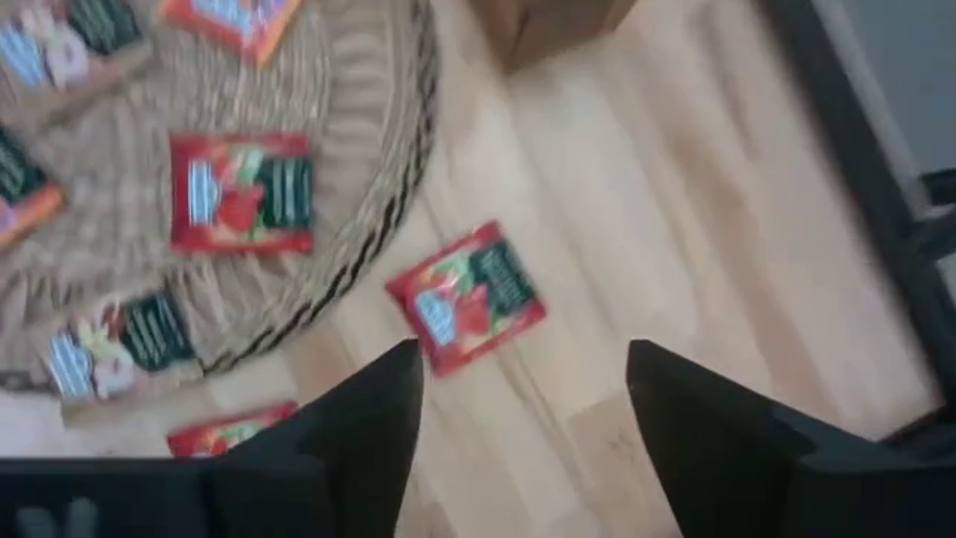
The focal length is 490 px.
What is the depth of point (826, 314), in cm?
29.9
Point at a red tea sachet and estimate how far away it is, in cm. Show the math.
Position in the image: (466, 298)
Opposite edges: (415, 329), (522, 267)
Size in the image = sqrt((522 - 415)**2 + (329 - 267)**2) = 124 px
Physical size ~ 7.2 cm
Depth = focal length * physical size / size in the image = 490 * 7.2 / 124 = 28.5 cm
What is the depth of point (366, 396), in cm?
7.7
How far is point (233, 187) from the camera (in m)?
0.27
